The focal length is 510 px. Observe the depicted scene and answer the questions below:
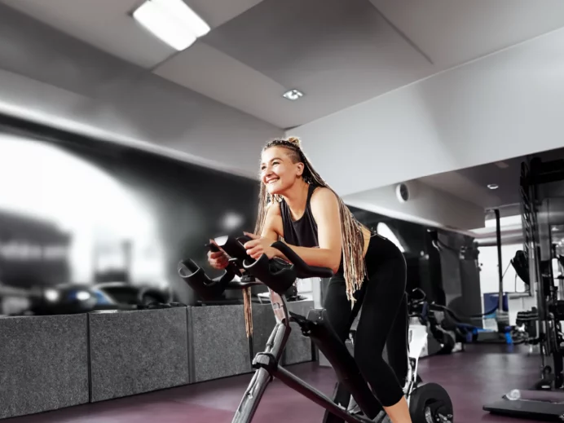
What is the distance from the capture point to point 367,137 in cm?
430

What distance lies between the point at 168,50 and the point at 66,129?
0.97 meters

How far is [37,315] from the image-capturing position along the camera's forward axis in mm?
3329

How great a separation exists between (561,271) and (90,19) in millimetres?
3462

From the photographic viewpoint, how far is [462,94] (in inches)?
147

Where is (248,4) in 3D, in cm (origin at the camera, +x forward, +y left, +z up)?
(341, 23, 138)

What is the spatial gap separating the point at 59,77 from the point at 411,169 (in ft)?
8.78

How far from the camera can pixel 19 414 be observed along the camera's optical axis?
313 centimetres

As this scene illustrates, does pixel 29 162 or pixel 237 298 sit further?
pixel 237 298

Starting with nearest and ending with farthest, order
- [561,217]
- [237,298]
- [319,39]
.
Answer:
[561,217] < [319,39] < [237,298]

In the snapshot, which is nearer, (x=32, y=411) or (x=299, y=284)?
(x=32, y=411)

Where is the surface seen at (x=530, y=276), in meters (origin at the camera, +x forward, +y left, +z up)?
(3.10, -1.53, -0.40)

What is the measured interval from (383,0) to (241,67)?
1.29 metres

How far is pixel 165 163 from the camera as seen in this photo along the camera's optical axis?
4297 millimetres

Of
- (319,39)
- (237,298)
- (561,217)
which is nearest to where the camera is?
(561,217)

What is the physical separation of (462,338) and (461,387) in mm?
337

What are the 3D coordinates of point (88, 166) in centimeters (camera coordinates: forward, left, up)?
(376, 142, 33)

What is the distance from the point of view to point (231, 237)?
1256mm

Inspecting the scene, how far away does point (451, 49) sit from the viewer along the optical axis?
12.1 feet

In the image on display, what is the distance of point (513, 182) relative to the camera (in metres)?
3.32

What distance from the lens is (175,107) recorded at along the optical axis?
4377 millimetres

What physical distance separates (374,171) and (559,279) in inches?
66.6

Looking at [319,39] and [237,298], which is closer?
[319,39]
